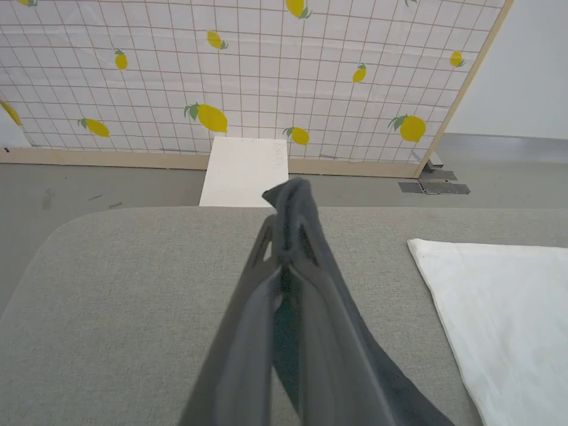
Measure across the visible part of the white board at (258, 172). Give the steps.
True span ~ 21.9 cm
Opposite edges: (207, 171), (288, 174)
Apparent span = sqrt((288 - 207)**2 + (174 - 171)**2) = 81 px
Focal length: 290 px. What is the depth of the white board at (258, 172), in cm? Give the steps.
Distance from the camera = focal length * true span / apparent span = 290 * 21.9 / 81 = 78.4 cm
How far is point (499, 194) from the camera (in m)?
1.00
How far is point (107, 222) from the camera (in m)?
0.41
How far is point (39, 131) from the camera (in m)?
0.87
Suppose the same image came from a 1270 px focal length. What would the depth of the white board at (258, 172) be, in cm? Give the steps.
Distance from the camera = focal length * true span / apparent span = 1270 * 21.9 / 81 = 343.4 cm
